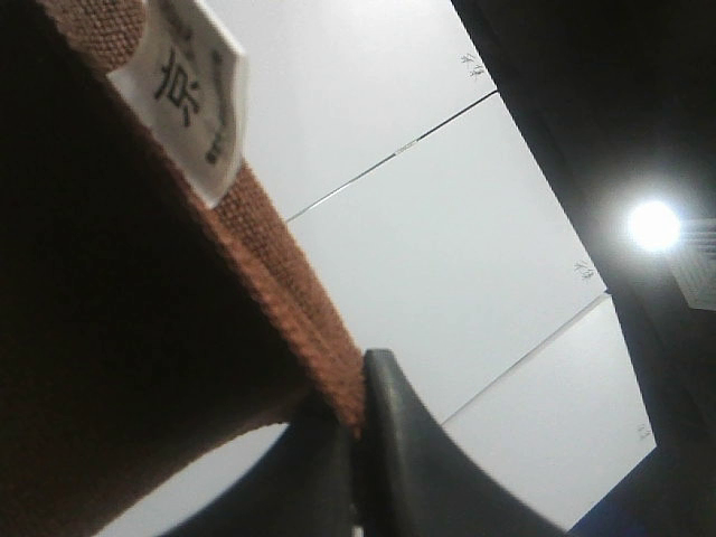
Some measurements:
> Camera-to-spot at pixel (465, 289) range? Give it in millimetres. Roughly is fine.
749 mm
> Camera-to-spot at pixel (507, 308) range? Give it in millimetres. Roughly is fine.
775 mm
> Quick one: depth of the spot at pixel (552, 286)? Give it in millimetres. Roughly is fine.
805 mm
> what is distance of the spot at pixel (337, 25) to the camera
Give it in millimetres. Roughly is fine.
695 mm
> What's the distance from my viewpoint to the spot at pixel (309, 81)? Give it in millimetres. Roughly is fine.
670 mm
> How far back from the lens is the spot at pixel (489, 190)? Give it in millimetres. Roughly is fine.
761 mm
